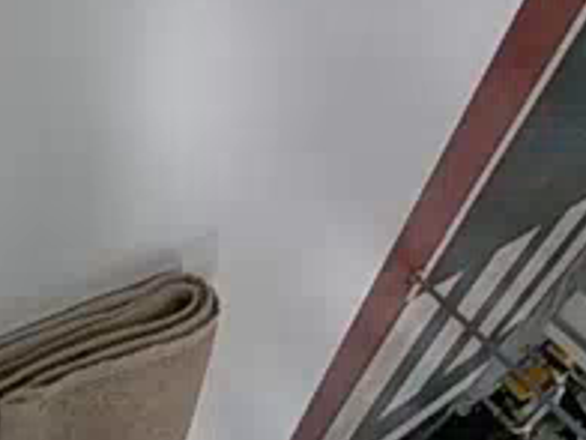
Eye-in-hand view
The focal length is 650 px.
Operator: If you measured from the camera, would the towel seen at x=115, y=414 or the spot at x=303, y=360 be closer?
1: the towel seen at x=115, y=414 2: the spot at x=303, y=360
Robot: 1: the towel seen at x=115, y=414
Operator: How much more depth does the spot at x=411, y=438 have than the spot at x=420, y=157?
1: 3.48 m 2: 0.73 m 3: 1.60 m 4: 7.58 m
Robot: 4: 7.58 m
Operator: What's the distance from my viewpoint to the spot at x=530, y=76?
1: 2.88 m 2: 6.05 m 3: 0.65 m 4: 1.37 m
Robot: 1: 2.88 m
Operator: In this image, which is closer: the spot at x=536, y=211 or the spot at x=414, y=366?
1: the spot at x=536, y=211 2: the spot at x=414, y=366
Robot: 1: the spot at x=536, y=211
Operator: How far is the spot at x=228, y=64 from where the picture was taken?
1: 0.15 m 2: 0.08 m 3: 0.53 m 4: 0.29 m
Robot: 4: 0.29 m
Operator: how far apart the towel seen at x=115, y=414 and the spot at x=530, y=76
1: 1.54 m 2: 0.83 m 3: 2.85 m 4: 0.45 m
Robot: 3: 2.85 m
Operator: how far away is the spot at x=228, y=64 from the spot at x=536, y=211
1: 4.57 m 2: 2.50 m
Robot: 1: 4.57 m
